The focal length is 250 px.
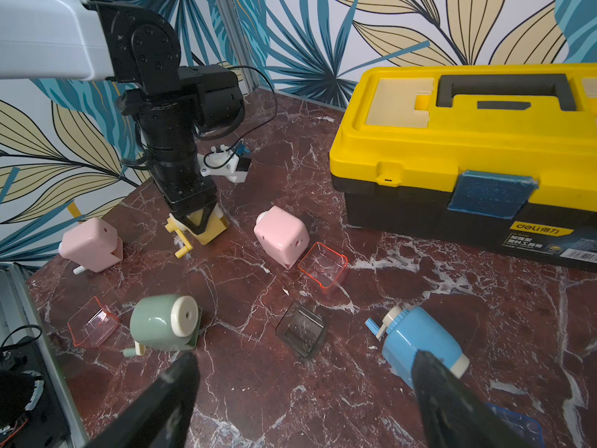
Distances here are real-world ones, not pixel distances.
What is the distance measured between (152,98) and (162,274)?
0.970ft

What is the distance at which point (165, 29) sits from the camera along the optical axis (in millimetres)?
246

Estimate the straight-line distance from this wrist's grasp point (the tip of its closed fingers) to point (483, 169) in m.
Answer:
0.26

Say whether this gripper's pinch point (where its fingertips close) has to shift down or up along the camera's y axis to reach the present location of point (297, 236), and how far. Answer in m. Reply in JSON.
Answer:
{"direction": "up", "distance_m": 0.033}

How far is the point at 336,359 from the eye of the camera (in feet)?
1.08

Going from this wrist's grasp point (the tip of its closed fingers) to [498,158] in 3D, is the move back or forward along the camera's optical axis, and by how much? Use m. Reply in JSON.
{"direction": "forward", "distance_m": 0.145}

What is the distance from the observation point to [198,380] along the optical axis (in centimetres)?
9.9

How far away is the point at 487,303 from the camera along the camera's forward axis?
328mm

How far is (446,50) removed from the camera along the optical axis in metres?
0.43

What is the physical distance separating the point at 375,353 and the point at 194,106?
37.0cm

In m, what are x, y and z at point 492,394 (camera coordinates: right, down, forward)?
(0.217, 0.178, 0.279)

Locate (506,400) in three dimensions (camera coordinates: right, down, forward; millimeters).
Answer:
(229, 181, 274)

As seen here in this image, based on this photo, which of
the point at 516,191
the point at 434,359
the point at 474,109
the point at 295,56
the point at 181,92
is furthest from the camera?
the point at 295,56

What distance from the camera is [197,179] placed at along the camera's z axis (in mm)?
367

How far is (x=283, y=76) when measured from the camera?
2.347 ft

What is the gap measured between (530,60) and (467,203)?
27.5 centimetres

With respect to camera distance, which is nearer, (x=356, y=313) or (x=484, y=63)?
(x=356, y=313)

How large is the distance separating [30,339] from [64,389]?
11.9cm

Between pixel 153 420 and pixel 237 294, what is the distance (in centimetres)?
35.0

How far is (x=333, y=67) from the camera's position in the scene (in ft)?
1.94

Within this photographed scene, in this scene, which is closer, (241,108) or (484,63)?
(241,108)

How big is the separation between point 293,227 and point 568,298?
1.185 ft

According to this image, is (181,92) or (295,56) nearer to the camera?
(181,92)

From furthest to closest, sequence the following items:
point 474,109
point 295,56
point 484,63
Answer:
point 295,56 → point 484,63 → point 474,109

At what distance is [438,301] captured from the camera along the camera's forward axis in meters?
0.34

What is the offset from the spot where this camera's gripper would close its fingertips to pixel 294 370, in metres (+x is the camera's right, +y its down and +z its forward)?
(-0.007, 0.130, 0.239)

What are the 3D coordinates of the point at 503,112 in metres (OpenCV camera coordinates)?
(0.216, -0.109, 0.258)
